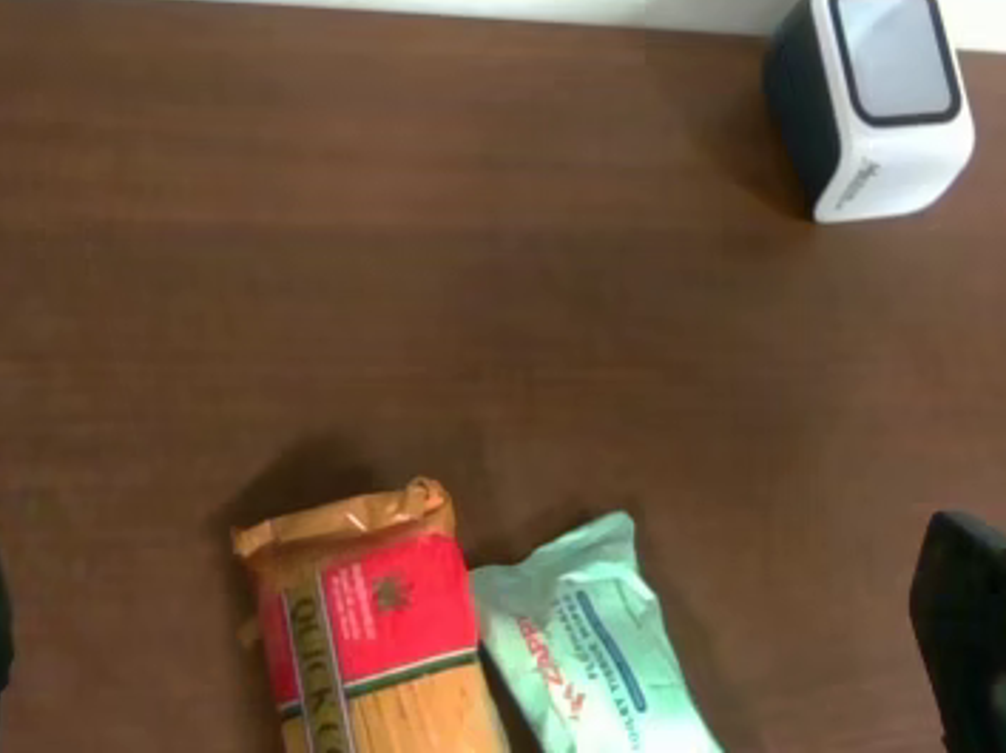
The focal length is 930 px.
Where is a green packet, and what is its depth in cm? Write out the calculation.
Position in the image: (566, 606)
Edge pixels: (511, 690), (663, 633)
Apparent span = sqrt((663 - 511)^2 + (690 - 633)^2) = 162 px
Real span ≈ 6.6 cm
Distance = focal length * real span / apparent span = 930 * 6.6 / 162 = 37.9 cm
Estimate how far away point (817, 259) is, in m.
0.522
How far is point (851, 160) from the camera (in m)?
0.491
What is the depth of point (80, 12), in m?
0.504
